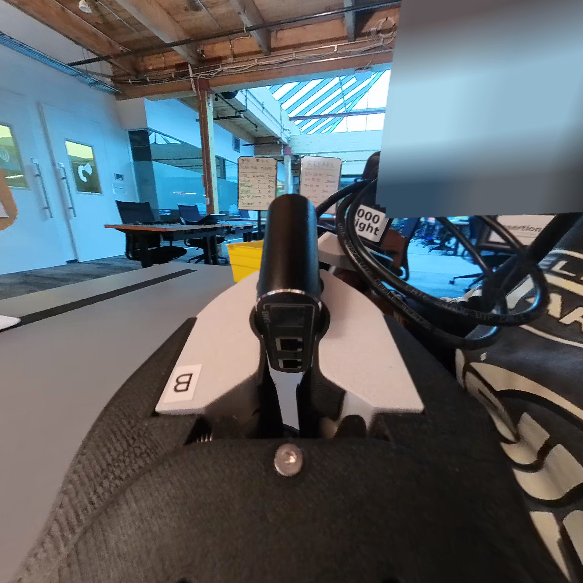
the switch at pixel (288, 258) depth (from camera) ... 8.4 cm
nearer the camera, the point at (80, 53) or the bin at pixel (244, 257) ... the bin at pixel (244, 257)
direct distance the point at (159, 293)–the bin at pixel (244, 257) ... 21.4 cm
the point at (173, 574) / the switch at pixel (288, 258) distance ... 7.4 cm
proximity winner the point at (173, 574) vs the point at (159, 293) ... the point at (173, 574)
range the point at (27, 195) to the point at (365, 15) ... 535.8 cm
